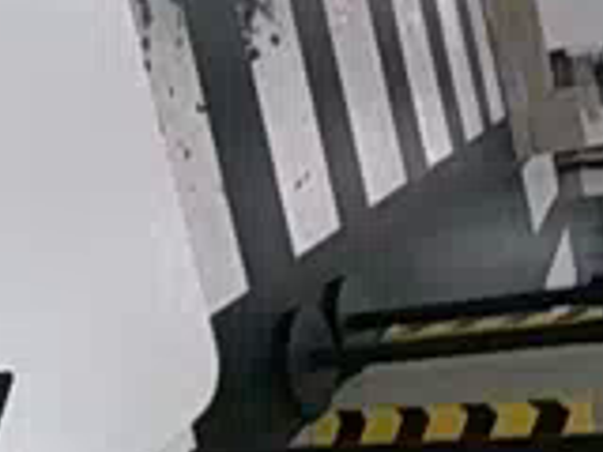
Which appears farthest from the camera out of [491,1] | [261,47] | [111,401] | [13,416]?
[491,1]

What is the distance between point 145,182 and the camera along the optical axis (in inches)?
22.73

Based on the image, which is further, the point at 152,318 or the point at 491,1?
the point at 491,1

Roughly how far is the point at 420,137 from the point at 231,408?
2.236m

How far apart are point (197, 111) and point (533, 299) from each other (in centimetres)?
119.4

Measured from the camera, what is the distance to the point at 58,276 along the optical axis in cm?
48.8

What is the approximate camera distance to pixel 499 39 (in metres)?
6.368

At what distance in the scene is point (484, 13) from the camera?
19.924 ft

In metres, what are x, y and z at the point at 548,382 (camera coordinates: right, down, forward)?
(0.716, 0.450, 2.421)

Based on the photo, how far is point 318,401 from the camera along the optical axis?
2451mm

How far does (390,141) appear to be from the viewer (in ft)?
11.700

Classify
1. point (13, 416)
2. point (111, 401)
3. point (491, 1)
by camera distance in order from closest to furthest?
point (13, 416)
point (111, 401)
point (491, 1)

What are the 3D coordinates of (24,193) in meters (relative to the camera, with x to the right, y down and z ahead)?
(-0.159, -0.019, 0.470)

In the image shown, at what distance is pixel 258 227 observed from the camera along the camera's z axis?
2344 millimetres

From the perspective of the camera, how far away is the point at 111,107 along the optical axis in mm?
553

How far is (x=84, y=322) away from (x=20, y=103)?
0.137 meters

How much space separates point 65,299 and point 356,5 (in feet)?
10.172

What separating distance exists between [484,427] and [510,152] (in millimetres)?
4240

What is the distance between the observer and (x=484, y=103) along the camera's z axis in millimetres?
5538

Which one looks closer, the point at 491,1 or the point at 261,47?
the point at 261,47

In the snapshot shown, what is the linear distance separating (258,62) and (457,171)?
233.9 cm

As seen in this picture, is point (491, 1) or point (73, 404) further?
point (491, 1)

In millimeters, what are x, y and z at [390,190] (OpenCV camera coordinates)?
(374, -157, 3474)
